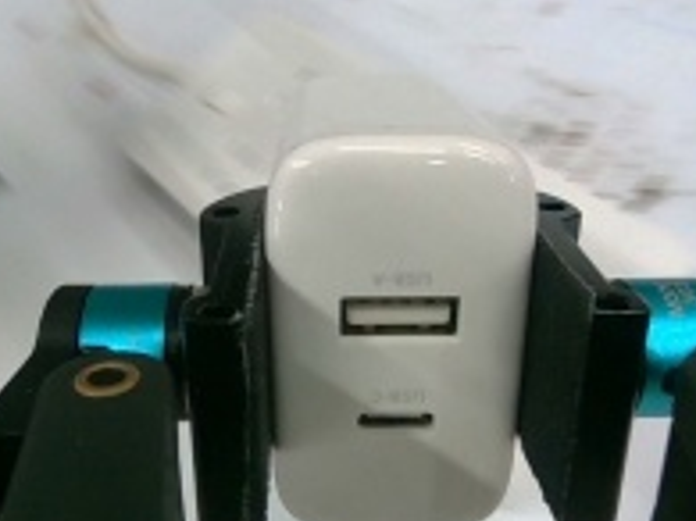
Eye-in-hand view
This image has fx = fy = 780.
**Question:** Figure out whether the point at <198, 369> or the point at <198, 123> is nearer the camera.
A) the point at <198, 369>
B) the point at <198, 123>
**Answer:** A)

**Question:** Which is closer to the camera if you compare the charger located at <401, 337> and the point at <201, 169>?
A) the point at <201, 169>
B) the charger located at <401, 337>
**Answer:** B)

**Question:** Using depth, how far is the charger located at <401, 337> from the point at <198, 123>?
A) 235 millimetres
B) 1117 millimetres
C) 513 millimetres
**Answer:** A)

**Question:** how far away is the point at <344, 458> from the camera in this shot
A) 61 millimetres
B) 266 millimetres
C) 99 millimetres
D) 163 millimetres
**Answer:** C)

**Question:** Find the distance between the point at <555, 223> and the camera.
A) 105 millimetres
B) 38 millimetres
C) 53 millimetres
D) 74 millimetres
**Answer:** A)

